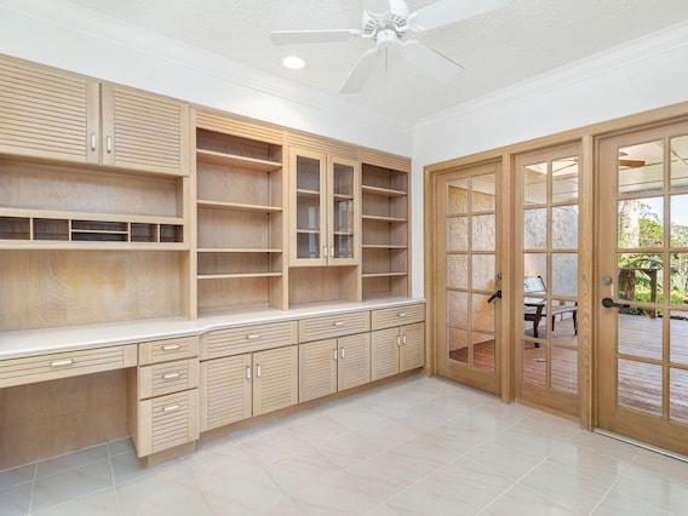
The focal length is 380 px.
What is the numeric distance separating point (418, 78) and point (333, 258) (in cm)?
164

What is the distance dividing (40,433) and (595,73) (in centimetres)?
439

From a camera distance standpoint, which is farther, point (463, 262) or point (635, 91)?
point (463, 262)

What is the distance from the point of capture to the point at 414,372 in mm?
3913

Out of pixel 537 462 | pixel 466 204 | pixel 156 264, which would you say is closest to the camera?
pixel 537 462

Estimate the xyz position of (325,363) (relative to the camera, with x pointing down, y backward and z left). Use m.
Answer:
(0.88, -3.11, 0.15)

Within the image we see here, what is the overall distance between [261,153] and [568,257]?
105 inches

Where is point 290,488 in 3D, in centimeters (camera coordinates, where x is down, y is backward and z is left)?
(127, -208, 29)

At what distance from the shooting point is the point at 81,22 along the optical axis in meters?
2.27

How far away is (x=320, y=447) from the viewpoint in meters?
2.51

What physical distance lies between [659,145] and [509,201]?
1049mm

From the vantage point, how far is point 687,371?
89.9 inches

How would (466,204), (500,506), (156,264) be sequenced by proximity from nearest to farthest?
(500,506) → (156,264) → (466,204)

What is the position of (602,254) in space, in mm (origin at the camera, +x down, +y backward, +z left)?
(-22, -2669, -1891)

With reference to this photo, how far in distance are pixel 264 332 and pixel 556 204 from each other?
8.13 feet

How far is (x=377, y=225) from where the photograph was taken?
410 cm

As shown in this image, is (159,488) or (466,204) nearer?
(159,488)

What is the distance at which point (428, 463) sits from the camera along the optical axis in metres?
2.29

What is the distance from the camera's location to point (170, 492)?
2.07 m

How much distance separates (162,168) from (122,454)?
1868mm

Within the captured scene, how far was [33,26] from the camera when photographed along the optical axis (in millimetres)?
2174

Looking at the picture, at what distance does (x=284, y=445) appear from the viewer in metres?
2.56
